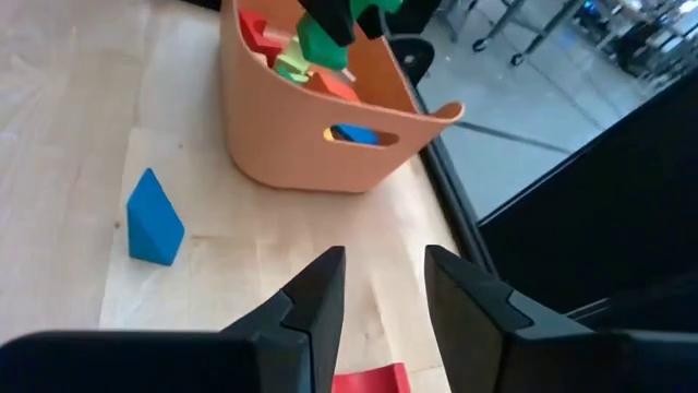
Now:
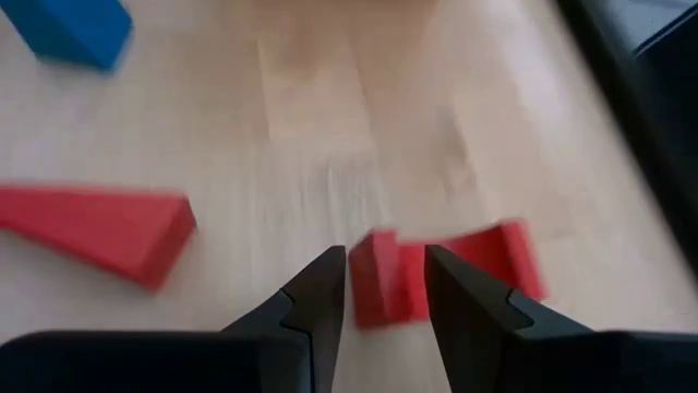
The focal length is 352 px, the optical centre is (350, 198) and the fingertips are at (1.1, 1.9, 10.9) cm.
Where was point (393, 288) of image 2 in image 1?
out of view
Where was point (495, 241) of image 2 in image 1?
[390, 376]
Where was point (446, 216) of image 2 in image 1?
[364, 356]
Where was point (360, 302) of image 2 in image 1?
out of view
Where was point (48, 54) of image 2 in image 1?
[137, 257]
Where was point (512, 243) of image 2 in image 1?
[398, 380]
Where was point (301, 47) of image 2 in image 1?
[281, 238]
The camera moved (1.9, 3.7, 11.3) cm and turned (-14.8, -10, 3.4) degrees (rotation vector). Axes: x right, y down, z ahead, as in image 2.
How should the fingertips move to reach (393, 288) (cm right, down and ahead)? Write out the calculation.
In image 1: out of view, so can't triangulate
Depth ≈ 10.9 cm
Right of the camera = (x - centre x) × depth / focal length = (393 - 350) × 10.9 / 352 = 1.3 cm
Down from the camera = (y - centre y) × depth / focal length = (288 - 198) × 10.9 / 352 = 2.8 cm
Offset = (right, down, depth) - fingertips = (1.3, 2.8, 10.9) - (1.1, 1.9, 10.9) = (0.2, 0.9, 0.0) cm
Between the fingers? yes
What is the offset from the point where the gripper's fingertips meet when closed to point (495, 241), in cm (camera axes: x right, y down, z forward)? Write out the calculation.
In image 1: (390, 376)
Lens distortion: small
Corrected for the turn = (390, 376) rotated by (14.8, 10, -3.4) degrees = (455, 273)
Disparity in x = 455 - 495 = -40 px
Pixels from centre = 455 - 350 = 105 px
Depth = (focal length × move right - pixels from centre × move ahead) / disparity = (352 × 1.9 - 105 × 11.3) / (-40) = (668.8 - 1186.5) / (-40) = -517.7 / (-40) = 12.9 cm
Right of the camera = (x - centre x) × depth / focal length = (495 - 350) × 12.9 / 352 = 5.3 cm
Down from the camera = (y - centre y) × depth / focal length = (241 - 198) × 12.9 / 352 = 1.6 cm
Offset = (right, down, depth) - fingertips = (5.3, 1.6, 12.9) - (1.1, 1.9, 10.9) = (4.2, -0.3, 2.0) cm
Between the fingers? no
